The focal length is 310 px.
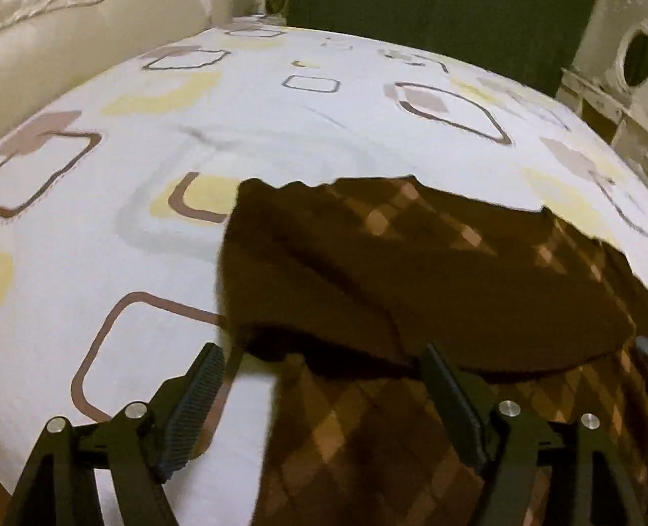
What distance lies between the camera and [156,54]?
721 millimetres

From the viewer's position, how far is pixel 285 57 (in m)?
0.686

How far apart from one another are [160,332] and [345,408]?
12.5 cm

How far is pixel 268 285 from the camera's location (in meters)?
0.192

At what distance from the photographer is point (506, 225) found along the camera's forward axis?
0.283 m

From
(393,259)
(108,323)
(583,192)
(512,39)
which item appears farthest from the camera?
(512,39)

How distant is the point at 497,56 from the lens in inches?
78.20

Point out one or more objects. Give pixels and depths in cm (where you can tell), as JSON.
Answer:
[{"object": "brown garment", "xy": [422, 281], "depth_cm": 22.2}, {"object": "padded cream headboard", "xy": [68, 3]}, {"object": "white sheet", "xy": [270, 129], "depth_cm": 37.4}, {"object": "bed", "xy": [128, 250], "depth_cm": 22.1}]

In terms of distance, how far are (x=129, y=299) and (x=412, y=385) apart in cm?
20.0

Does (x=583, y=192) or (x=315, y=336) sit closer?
(x=315, y=336)

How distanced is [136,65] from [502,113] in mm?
996

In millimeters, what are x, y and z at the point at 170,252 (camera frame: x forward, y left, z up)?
(225, 122, 9)

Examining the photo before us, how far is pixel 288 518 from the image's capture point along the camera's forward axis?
111mm

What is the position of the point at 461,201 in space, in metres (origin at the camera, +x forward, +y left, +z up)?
(0.299, -0.143, 0.064)

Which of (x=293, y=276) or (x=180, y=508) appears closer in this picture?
(x=180, y=508)

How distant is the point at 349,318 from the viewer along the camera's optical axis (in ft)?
0.611

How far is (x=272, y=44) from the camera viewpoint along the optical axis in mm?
831

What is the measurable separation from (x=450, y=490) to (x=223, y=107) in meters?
0.521
